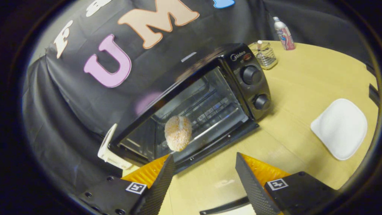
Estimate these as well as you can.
which one is more distant the food at pixel [178, 133] or the table at pixel [300, 80]
Reply in plain English.
Farther: the table

How wide do my fingers need to spread to hold the food at pixel [178, 133]? Reply in plain English.
Roughly 5.2 cm.

Work out how far the table at pixel [300, 80] is from the door at pixel [221, 142]. Reply in plain English.
Estimated: 30.5 cm.

I want to know how far the door at pixel [221, 142] is from the camera. Reply in plain English.
The camera is 24.3 cm from the door at pixel [221, 142].

